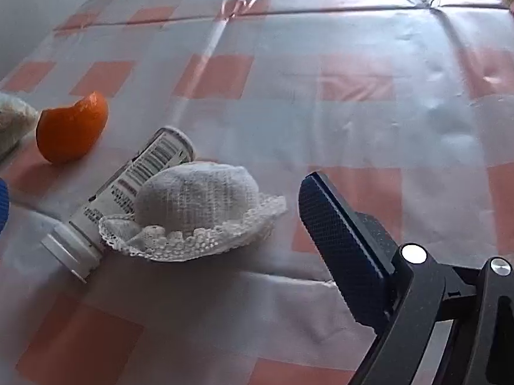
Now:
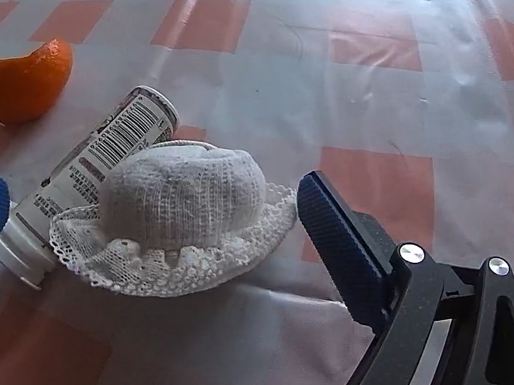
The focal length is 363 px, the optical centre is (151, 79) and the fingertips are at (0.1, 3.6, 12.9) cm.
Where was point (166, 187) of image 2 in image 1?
[183, 187]
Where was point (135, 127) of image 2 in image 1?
[161, 156]
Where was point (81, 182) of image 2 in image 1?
[120, 197]
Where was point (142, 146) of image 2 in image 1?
[165, 167]
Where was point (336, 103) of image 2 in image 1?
[321, 133]
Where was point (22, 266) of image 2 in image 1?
[73, 261]
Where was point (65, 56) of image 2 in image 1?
[102, 106]
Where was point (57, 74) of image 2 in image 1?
[96, 121]
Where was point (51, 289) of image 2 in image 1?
[93, 283]
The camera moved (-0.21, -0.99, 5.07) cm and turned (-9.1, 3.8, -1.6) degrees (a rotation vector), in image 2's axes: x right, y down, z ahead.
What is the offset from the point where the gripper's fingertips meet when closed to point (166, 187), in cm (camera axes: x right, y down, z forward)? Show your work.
Match in image 1: (183, 187)
Lens distortion: small
Without the rotation = (183, 187) rotated by (9.1, -3.8, 1.6) degrees = (156, 127)
Shift in y = 127 - 187 = -60 px
Pixels from centre = 127 - 79 = 48 px
Depth = (focal length * move down - pixels from centre * move ahead) / shift = (363 * (-0.99) - 48 * 5.07) / (-60) = (-359.37 - 243.36) / (-60) = -602.73 / (-60) = 10.0 cm
Right of the camera = (x - centre x) * depth / focal length = (166 - 151) * 10.0 / 363 = 0.4 cm
Down from the camera = (y - centre y) * depth / focal length = (187 - 79) * 10.0 / 363 = 3.0 cm
From the fingertips = (right, down, depth) - fingertips = (0.4, 3.0, 10.0) - (0.1, 3.6, 12.9) = (0.3, -0.6, -2.9) cm
Would the fingertips close on that exact spot? maybe
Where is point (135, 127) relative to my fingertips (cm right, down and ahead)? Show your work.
Match in image 1: (161, 156)
Lens distortion: small
Without the rotation = (161, 156) rotated by (9.1, -3.8, 1.6) degrees = (136, 97)
Shift in y = 97 - 127 = -30 px
Pixels from centre = 97 - 79 = 18 px
Depth = (focal length * move down - pixels from centre * move ahead) / shift = (363 * (-0.99) - 18 * 5.07) / (-30) = (-359.37 - 91.26) / (-30) = -450.63 / (-30) = 15.0 cm
Right of the camera = (x - centre x) * depth / focal length = (135 - 151) * 15.0 / 363 = -0.7 cm
Down from the camera = (y - centre y) * depth / focal length = (127 - 79) * 15.0 / 363 = 2.0 cm
From the fingertips = (right, down, depth) - fingertips = (-0.7, 2.0, 15.0) - (0.1, 3.6, 12.9) = (-0.8, -1.6, 2.1) cm
Would the fingertips close on that exact spot? no
